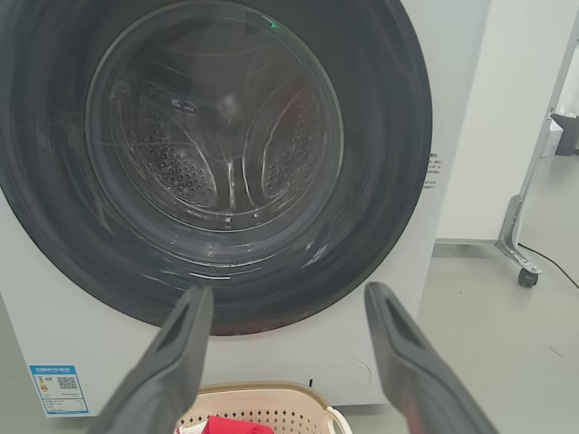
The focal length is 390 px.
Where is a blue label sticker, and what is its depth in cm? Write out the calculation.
Pixel: (55, 379)
Edges: (39, 395), (80, 383)
Span in pixels = sqrt((80 - 39)^2 + (395 - 383)^2) = 43 px
Actual span: about 6.5 cm
Distance = focal length * actual span / span in pixels = 390 * 6.5 / 43 = 59.0 cm
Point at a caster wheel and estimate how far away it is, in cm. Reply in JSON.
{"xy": [527, 279], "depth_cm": 104.8}
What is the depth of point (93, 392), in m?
0.581
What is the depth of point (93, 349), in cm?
54.4
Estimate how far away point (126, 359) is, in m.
0.559
